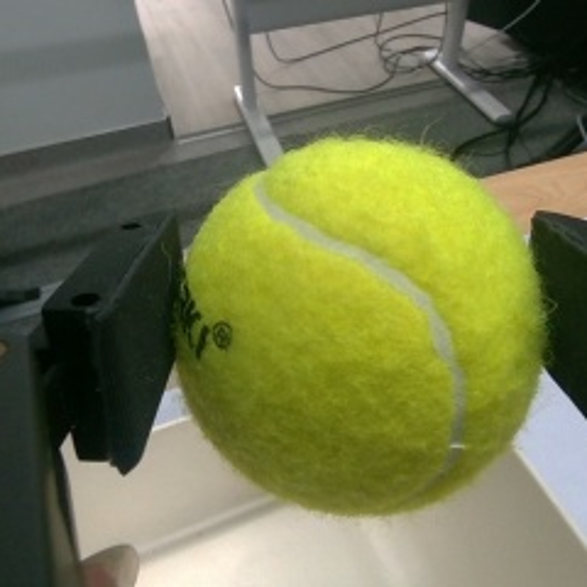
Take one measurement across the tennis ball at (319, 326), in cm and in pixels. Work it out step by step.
True span: about 6.7 cm
Opposite edges: (177, 326), (544, 326)
Apparent span = 544 - 177 = 367 px
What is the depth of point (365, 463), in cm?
8.6
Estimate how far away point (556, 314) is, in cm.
10.1
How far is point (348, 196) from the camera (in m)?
0.087
